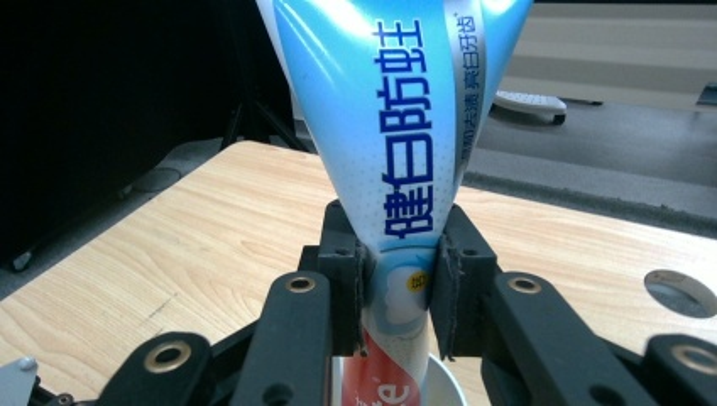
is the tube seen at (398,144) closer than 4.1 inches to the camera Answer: yes
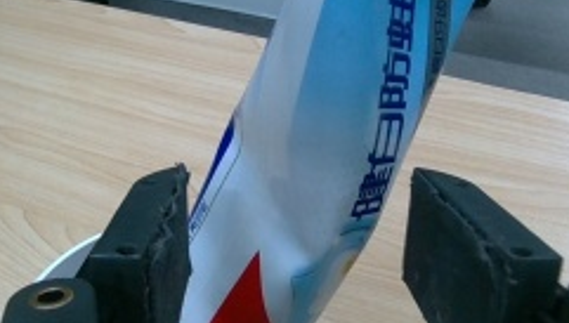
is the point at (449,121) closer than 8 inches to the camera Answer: no
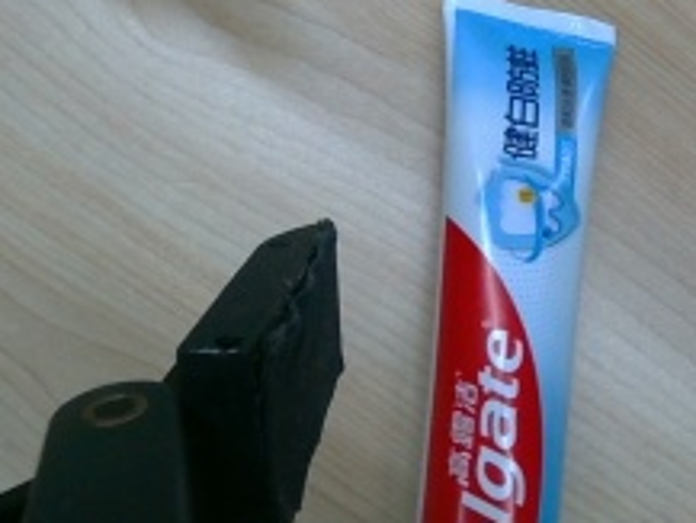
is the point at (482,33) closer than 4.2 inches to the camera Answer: no
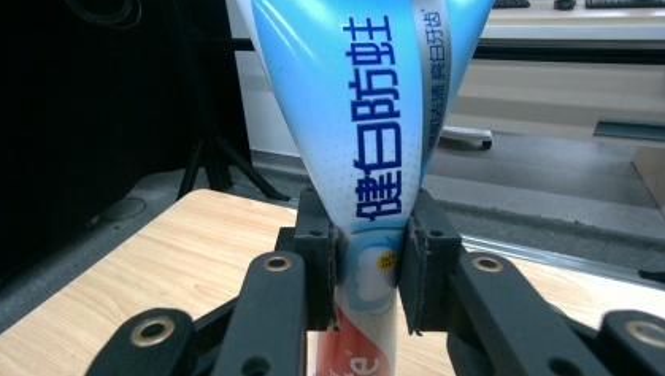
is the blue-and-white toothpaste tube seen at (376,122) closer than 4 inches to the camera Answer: yes
